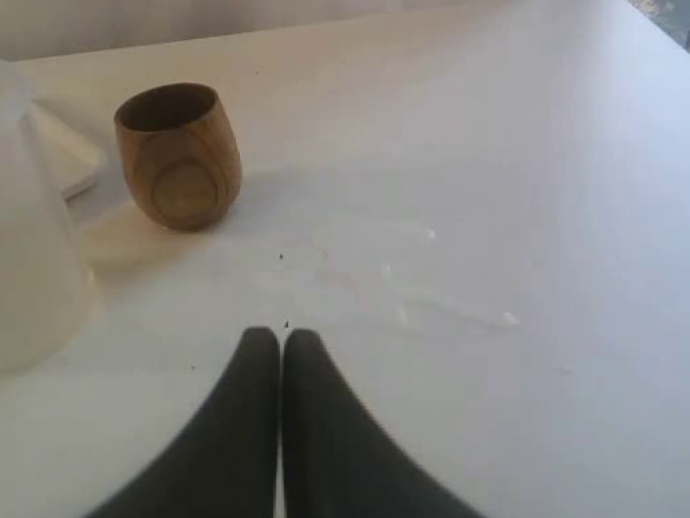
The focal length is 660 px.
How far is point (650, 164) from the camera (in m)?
0.445
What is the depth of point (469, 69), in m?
0.612
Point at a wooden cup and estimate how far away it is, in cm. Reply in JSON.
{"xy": [173, 130], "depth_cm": 41.2}
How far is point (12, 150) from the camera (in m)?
0.335
